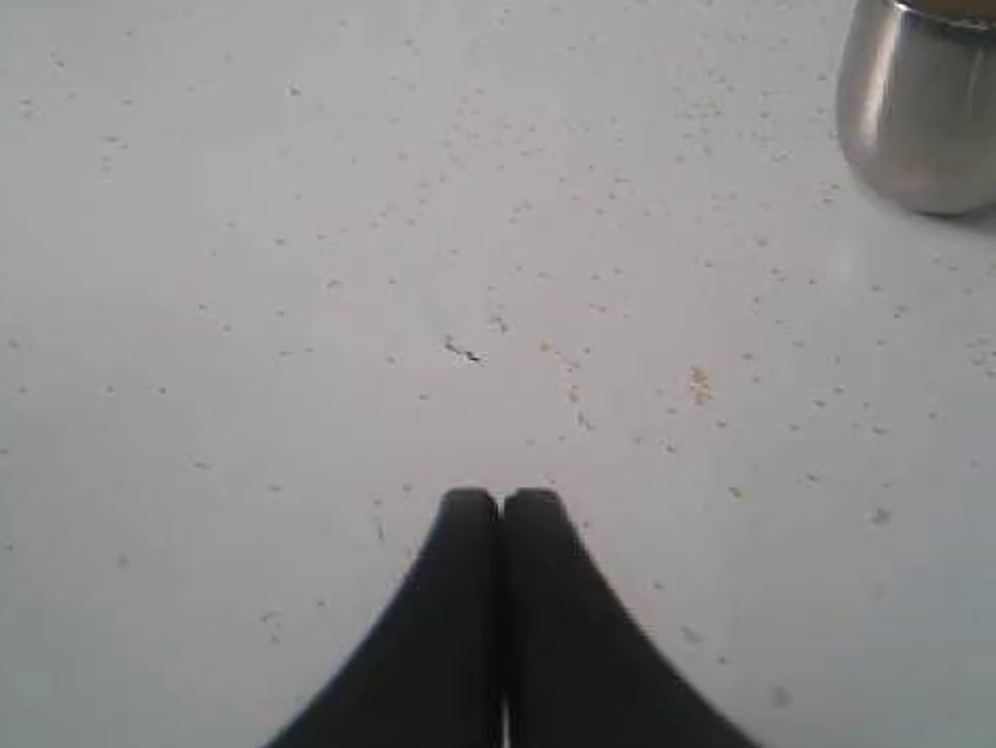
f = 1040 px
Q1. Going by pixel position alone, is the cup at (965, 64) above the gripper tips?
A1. Yes.

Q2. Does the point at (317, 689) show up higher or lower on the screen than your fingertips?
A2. In the picture, the point at (317, 689) appears lower than the fingertips.

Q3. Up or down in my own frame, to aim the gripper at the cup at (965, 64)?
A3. It's up.

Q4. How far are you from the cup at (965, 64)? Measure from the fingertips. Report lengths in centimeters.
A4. It measures 25.6 cm.

